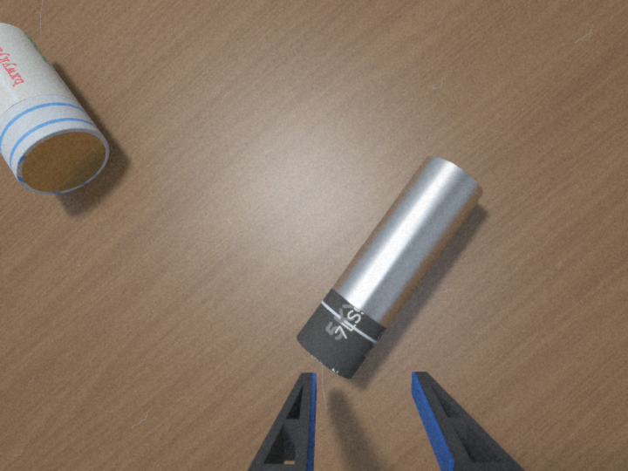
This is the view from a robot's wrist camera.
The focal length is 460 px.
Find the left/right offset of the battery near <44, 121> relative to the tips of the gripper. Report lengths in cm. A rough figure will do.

Left by 11cm.

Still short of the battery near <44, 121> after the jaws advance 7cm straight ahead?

Nope.

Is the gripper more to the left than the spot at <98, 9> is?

Nope.

